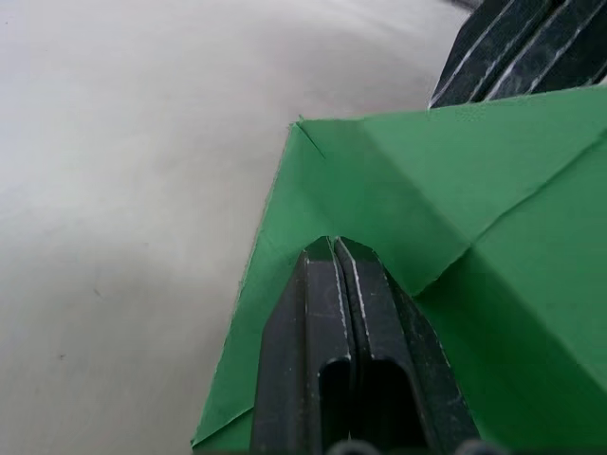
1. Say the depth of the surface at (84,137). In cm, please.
11.6 cm
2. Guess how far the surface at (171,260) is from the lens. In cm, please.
9.6 cm
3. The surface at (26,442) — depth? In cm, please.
7.1 cm
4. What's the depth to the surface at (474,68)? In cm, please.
8.9 cm
